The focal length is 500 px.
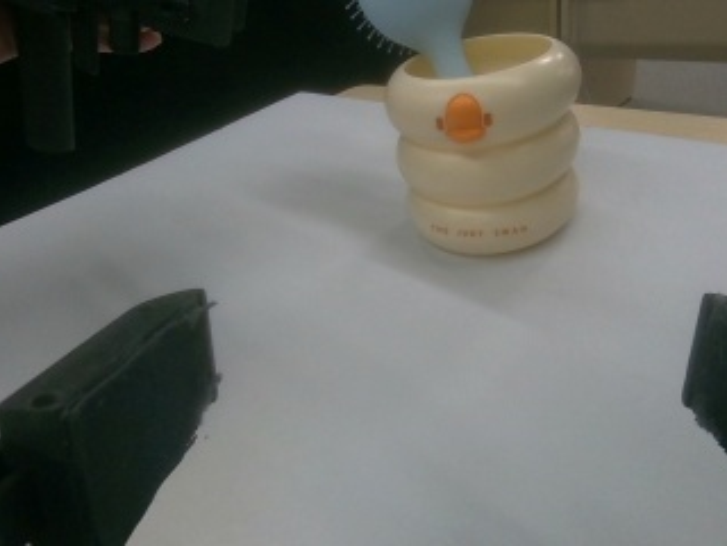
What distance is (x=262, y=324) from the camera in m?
0.280

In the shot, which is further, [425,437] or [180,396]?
[425,437]

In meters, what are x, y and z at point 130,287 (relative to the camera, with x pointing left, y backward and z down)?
(0.157, -0.347, 0.010)

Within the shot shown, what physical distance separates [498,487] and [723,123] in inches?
15.06

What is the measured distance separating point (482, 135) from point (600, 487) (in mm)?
155

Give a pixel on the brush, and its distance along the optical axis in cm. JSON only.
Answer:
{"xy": [428, 28], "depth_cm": 25.1}

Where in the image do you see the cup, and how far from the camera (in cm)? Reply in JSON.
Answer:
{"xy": [485, 146], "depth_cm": 23.5}

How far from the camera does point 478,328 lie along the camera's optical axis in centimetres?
23.6

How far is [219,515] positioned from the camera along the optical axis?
190 mm

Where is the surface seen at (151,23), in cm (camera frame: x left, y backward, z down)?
(9.7, -23.3, -11.4)

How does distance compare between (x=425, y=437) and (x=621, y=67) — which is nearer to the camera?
(x=425, y=437)

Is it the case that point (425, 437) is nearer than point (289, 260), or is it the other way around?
point (425, 437)

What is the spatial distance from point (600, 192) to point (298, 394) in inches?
8.89

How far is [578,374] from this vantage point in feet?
0.659

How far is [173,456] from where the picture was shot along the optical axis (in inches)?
2.92

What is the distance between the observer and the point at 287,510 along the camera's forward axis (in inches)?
7.28

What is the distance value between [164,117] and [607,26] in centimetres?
128.7

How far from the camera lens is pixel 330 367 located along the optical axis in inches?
9.43

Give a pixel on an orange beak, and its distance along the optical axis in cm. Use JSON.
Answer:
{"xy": [462, 114], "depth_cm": 22.4}

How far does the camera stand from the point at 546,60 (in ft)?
0.752
